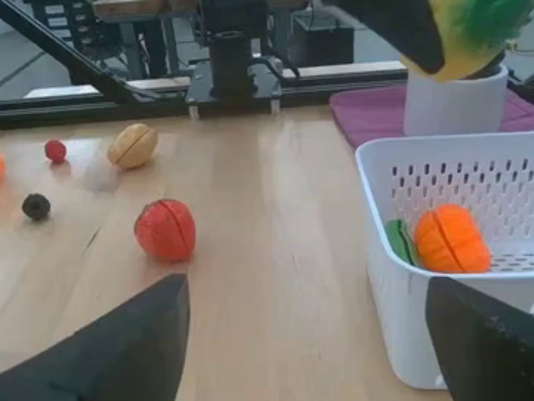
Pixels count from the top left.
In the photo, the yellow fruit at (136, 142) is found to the left of the gripper.
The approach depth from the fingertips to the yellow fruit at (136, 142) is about sixteen inches.
